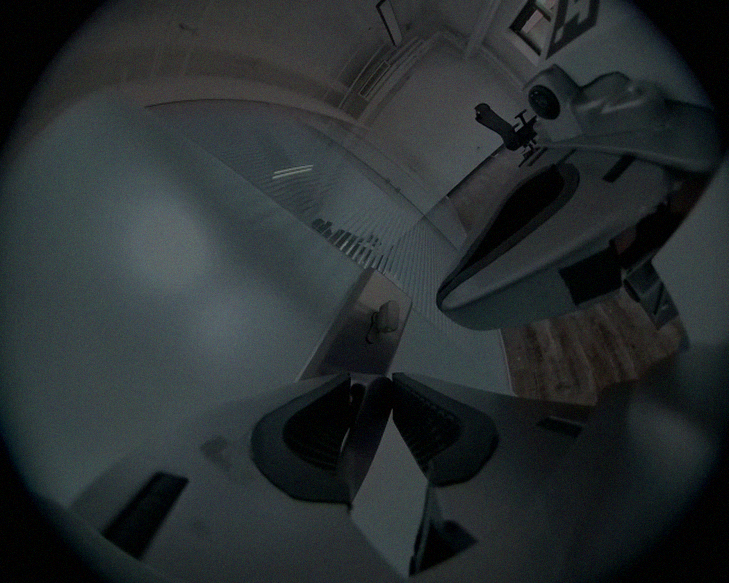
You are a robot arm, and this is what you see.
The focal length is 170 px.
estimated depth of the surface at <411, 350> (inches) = 15.4
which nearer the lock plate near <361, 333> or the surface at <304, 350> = lock plate near <361, 333>
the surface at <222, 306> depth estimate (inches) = 8.5
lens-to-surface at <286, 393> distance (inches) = 2.6
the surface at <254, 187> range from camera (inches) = 13.7
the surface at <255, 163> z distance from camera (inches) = 15.4
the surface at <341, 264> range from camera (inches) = 16.1
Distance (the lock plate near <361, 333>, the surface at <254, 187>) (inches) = 18.1
